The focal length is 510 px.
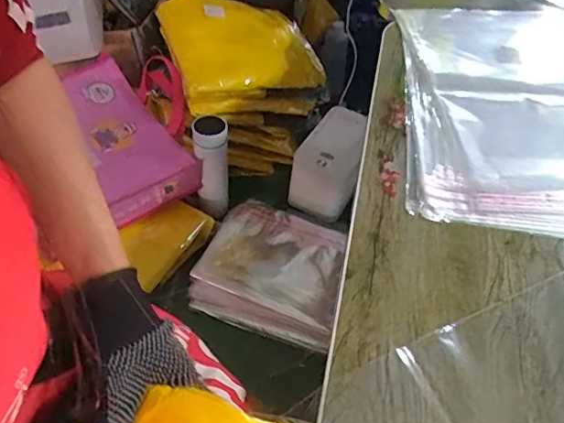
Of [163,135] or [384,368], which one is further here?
[163,135]

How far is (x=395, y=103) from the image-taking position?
634 millimetres

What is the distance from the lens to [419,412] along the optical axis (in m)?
0.377

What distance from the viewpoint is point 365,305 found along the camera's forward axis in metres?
0.444

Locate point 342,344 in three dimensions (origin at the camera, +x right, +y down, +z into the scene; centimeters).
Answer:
(4.9, 10.8, 41.4)

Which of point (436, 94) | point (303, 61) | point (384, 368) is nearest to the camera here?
point (384, 368)

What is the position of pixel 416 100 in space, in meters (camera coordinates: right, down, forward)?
(0.164, -0.136, 0.628)

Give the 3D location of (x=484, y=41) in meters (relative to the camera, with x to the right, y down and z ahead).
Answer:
(0.295, -0.247, 0.748)

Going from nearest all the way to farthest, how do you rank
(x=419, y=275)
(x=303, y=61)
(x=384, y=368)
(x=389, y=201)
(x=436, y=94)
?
(x=384, y=368), (x=419, y=275), (x=389, y=201), (x=436, y=94), (x=303, y=61)

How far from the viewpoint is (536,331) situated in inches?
17.21

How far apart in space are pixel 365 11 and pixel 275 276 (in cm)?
51.5

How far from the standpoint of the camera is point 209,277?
0.933 meters

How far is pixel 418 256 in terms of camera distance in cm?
47.9

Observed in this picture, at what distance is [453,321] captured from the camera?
43.5cm

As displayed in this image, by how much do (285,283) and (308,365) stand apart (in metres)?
0.157

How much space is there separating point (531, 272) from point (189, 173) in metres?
0.614

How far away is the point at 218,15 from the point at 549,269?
0.734 meters

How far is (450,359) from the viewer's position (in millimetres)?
410

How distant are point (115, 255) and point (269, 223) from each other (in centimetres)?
67.2

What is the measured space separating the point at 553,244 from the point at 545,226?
2.4 centimetres

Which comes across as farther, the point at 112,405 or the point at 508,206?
the point at 508,206

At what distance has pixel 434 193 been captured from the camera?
531 mm
